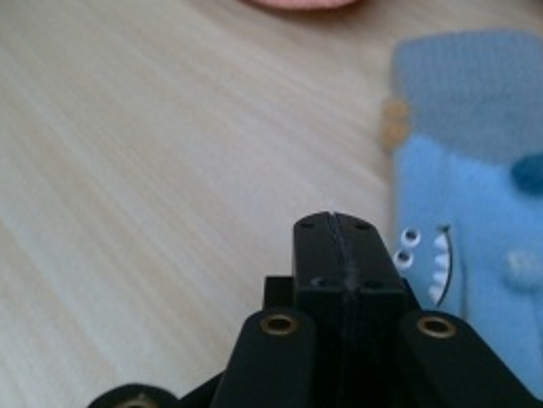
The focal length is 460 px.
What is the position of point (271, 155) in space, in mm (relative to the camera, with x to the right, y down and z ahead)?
(0, -17, 163)

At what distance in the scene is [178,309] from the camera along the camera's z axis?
13.7 centimetres

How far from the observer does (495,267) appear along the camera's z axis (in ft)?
0.425

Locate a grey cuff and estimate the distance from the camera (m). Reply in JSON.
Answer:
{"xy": [484, 100], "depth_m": 0.151}

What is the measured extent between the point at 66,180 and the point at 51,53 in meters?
0.069

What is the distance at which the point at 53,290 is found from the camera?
0.143 m

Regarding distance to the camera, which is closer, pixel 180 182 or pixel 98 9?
pixel 180 182

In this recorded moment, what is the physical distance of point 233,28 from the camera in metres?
0.198

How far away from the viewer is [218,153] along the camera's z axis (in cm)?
16.5

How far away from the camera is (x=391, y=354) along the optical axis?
0.074 m

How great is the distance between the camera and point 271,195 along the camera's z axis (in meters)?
0.155

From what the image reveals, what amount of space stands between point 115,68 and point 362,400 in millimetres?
166

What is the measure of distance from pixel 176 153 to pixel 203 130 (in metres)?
0.014

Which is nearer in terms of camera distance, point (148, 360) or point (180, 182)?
point (148, 360)

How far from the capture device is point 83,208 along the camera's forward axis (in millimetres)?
158

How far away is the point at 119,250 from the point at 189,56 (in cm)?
8.9

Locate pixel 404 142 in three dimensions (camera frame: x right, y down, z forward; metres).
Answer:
(0.044, -0.020, 0.152)

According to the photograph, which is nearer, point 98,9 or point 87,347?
point 87,347
